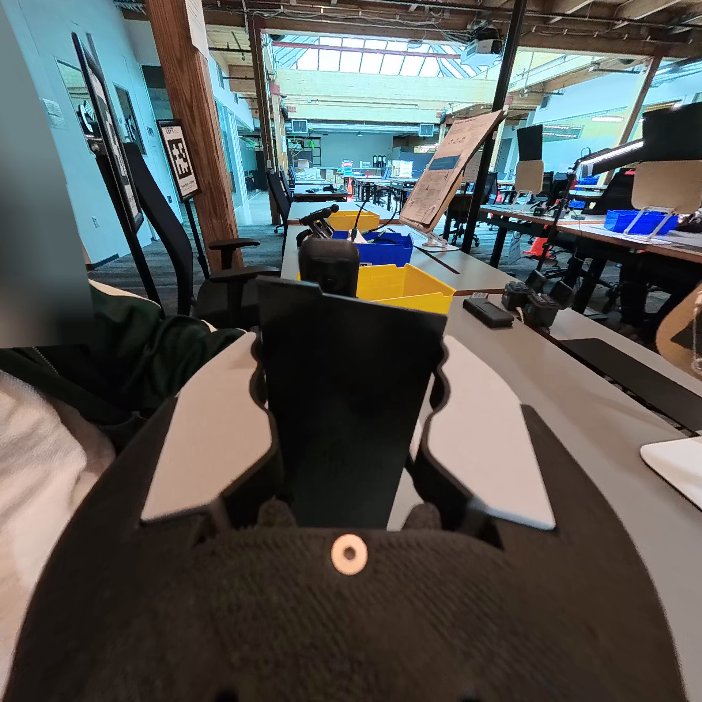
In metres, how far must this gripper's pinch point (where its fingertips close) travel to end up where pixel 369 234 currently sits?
1.029

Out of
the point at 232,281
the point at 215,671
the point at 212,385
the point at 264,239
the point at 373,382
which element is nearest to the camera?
the point at 215,671

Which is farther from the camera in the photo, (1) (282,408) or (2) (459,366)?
(1) (282,408)

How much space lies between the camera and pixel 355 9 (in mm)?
4436

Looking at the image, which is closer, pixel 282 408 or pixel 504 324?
pixel 282 408

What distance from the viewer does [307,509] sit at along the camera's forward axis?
6.23 inches

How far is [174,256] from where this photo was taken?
3.330 feet

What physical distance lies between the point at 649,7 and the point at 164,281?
313.50 inches

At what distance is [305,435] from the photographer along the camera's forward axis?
0.139 metres

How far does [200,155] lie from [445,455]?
195.8 cm

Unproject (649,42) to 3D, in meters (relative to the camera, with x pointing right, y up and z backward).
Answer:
(5.007, 5.167, -4.934)

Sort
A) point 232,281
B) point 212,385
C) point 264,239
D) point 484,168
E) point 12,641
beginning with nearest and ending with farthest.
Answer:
point 212,385
point 12,641
point 232,281
point 484,168
point 264,239

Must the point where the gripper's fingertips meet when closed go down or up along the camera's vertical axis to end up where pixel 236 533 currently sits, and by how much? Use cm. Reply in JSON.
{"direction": "down", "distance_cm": 4.0}

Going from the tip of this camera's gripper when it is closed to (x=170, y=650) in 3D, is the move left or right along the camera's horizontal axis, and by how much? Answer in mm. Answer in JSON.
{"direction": "left", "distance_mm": 24}

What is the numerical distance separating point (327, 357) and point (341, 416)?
0.099ft

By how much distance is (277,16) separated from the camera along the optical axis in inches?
174.65

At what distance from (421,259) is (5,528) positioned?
3.906 ft

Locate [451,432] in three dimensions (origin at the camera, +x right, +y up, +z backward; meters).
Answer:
(0.027, -0.022, -0.079)

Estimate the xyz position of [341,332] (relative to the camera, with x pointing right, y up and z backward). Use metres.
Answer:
(-0.004, 0.007, -0.117)

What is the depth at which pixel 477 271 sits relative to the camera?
103.2cm

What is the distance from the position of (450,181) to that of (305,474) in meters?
1.289

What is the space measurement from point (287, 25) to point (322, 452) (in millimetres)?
6721

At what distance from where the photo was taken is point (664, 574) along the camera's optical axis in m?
0.264

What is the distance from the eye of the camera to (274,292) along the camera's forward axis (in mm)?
111

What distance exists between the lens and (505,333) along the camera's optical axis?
64.9 centimetres

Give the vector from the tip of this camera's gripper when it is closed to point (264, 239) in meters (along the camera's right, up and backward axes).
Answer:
(-1.437, 1.842, -4.730)
